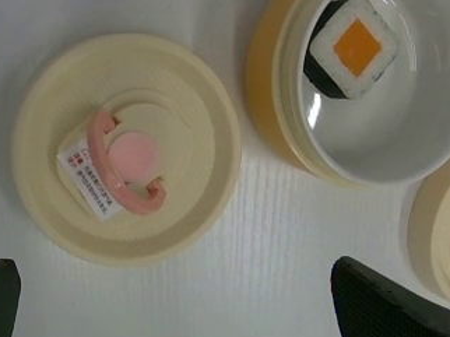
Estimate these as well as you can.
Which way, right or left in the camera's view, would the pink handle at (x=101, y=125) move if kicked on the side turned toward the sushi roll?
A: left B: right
A
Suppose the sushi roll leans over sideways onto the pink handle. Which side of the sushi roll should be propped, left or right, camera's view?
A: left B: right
A
